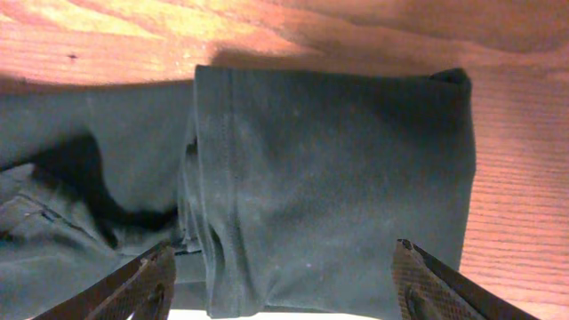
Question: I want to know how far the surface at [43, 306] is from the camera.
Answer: ~19.6 cm

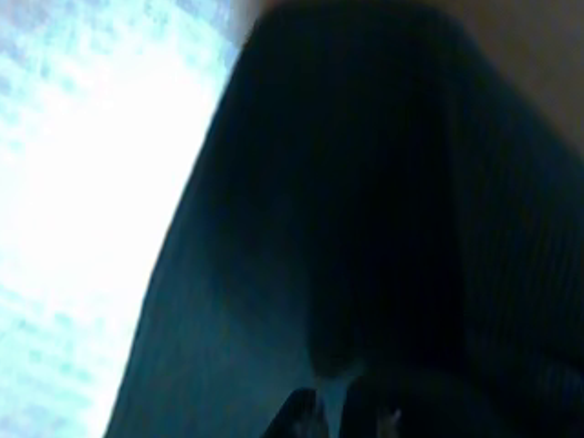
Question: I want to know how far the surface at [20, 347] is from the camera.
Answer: ~12.1 cm

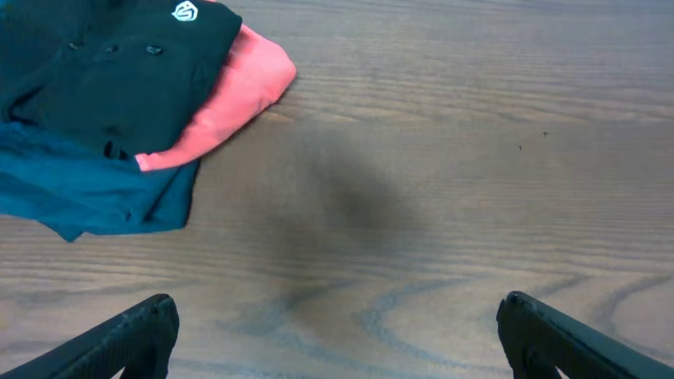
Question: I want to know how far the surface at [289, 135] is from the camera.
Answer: ~38.3 cm

